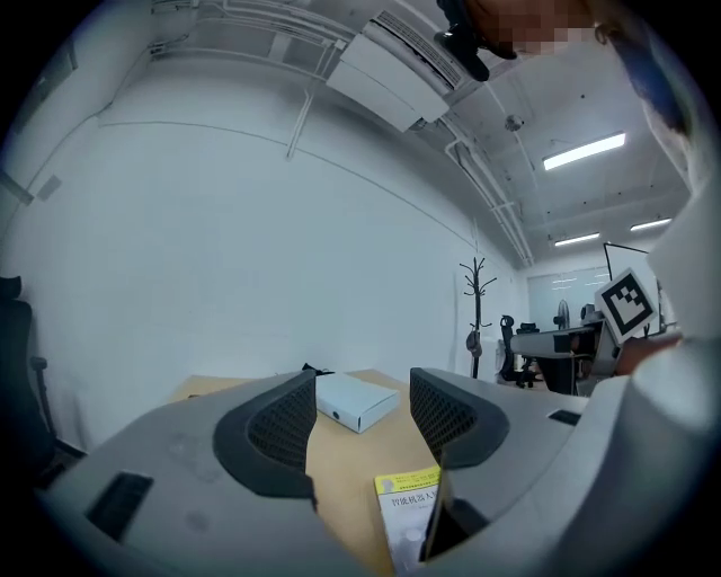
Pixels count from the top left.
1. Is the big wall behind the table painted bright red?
No, the wall is a plain whitish colour.
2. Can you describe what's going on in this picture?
A fisheye view from a gripper shows its two dark, textured jaws over a table with a pale box and a book, in a white-walled office with a coat stand, chairs and ceiling lights, and part of a person at the right.
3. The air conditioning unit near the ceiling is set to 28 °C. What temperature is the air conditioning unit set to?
It's set to 28 °C.
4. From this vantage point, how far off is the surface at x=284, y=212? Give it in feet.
about 2.7 ft
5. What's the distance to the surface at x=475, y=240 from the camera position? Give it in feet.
about 7.2 ft
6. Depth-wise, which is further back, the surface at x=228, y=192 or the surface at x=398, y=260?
the surface at x=398, y=260
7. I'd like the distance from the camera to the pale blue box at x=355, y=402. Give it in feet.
about 1.5 ft
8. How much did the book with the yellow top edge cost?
I can't tell the book's price from the photo.
